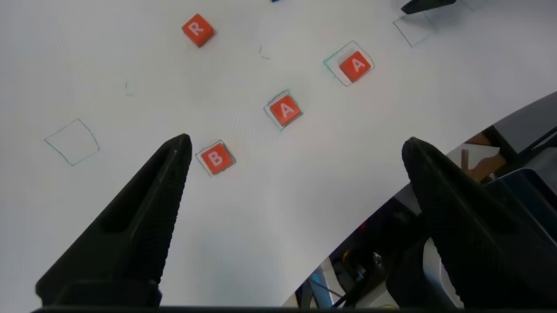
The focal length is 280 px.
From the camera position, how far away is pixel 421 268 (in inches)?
14.72

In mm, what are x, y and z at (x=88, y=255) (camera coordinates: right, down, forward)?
(-47, 25, 71)

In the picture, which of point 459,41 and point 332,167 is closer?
point 332,167

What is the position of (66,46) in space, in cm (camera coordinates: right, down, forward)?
(-27.3, -14.4, 36.7)

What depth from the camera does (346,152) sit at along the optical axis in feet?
1.265

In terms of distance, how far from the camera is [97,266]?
0.069 m

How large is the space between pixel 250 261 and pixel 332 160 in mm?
172

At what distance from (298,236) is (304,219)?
0.024 m

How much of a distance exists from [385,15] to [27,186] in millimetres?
535

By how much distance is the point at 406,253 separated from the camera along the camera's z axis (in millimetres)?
384

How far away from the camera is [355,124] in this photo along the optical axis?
390 millimetres

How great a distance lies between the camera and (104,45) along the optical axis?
371mm

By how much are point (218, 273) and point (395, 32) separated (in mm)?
416

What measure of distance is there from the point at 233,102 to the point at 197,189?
126 mm

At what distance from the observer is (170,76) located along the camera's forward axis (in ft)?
1.229

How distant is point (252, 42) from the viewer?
1.270 feet

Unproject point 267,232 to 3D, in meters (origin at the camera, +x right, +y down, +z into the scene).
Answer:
(-0.008, 0.101, 0.368)

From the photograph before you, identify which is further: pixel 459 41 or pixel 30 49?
pixel 459 41

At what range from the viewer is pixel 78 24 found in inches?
14.58

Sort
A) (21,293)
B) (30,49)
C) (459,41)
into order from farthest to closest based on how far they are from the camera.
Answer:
(459,41), (30,49), (21,293)

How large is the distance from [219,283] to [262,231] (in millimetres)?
84

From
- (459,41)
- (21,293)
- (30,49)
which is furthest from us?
(459,41)
